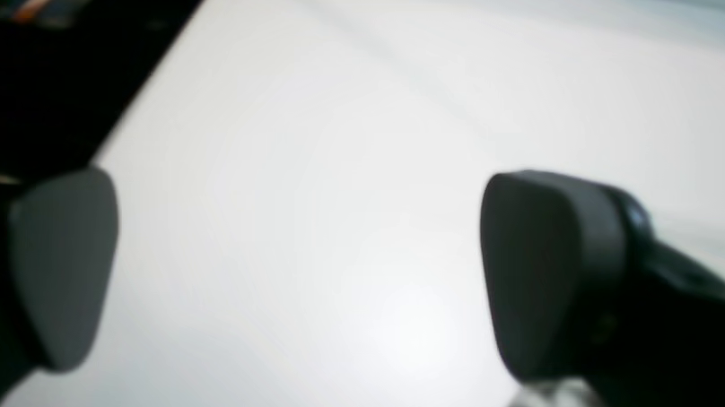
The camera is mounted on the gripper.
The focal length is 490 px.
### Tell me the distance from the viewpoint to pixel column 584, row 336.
Roughly 7.3cm.

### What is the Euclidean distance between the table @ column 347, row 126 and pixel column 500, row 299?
Just about 30.8cm.

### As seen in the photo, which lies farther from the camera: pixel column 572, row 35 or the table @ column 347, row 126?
Pixel column 572, row 35 is more distant.

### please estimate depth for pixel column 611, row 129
Roughly 38.9cm from the viewpoint.

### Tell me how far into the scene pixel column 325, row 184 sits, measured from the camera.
Estimated at 34.9cm.

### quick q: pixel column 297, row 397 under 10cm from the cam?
Nope

